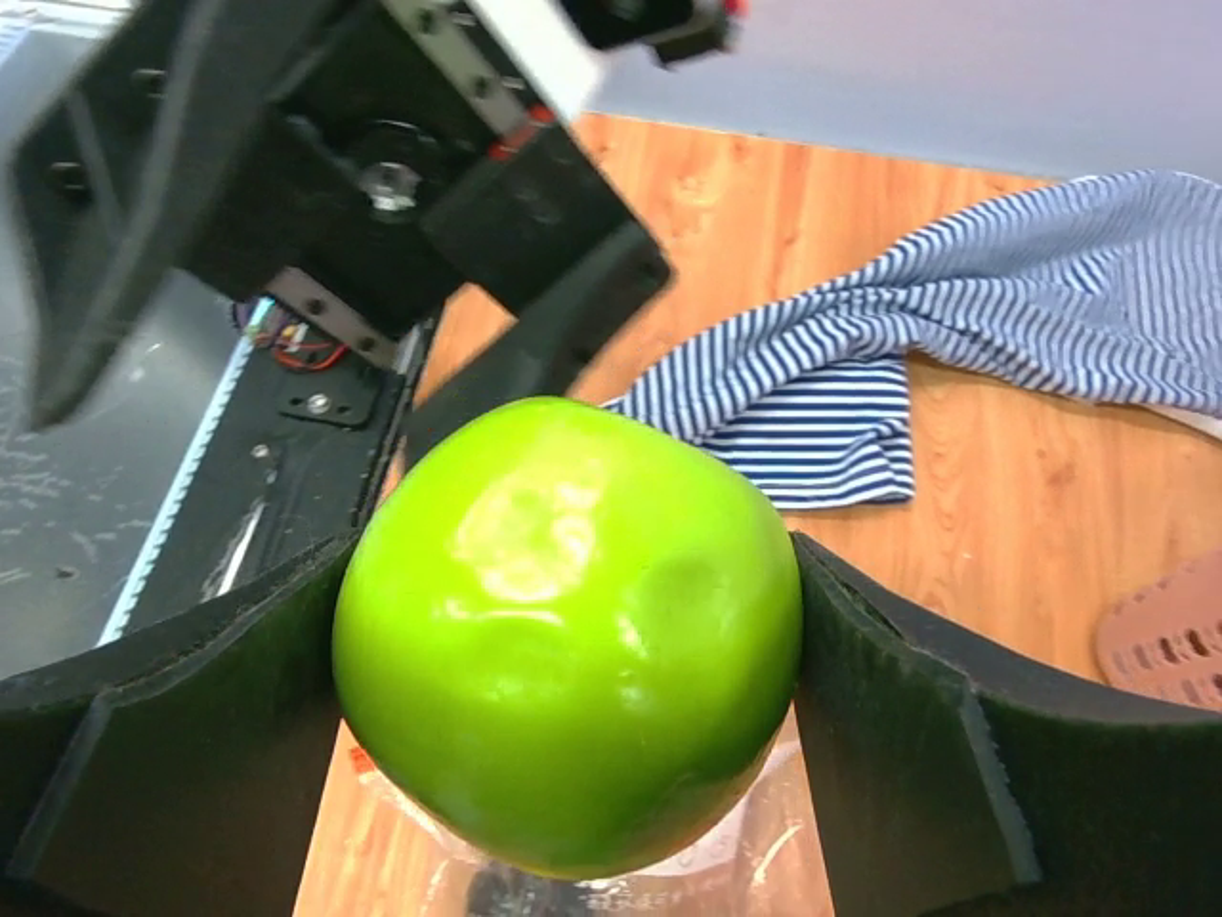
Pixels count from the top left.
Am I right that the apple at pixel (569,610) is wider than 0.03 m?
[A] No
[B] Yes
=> [B]
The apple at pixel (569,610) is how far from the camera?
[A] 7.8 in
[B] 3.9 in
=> [B]
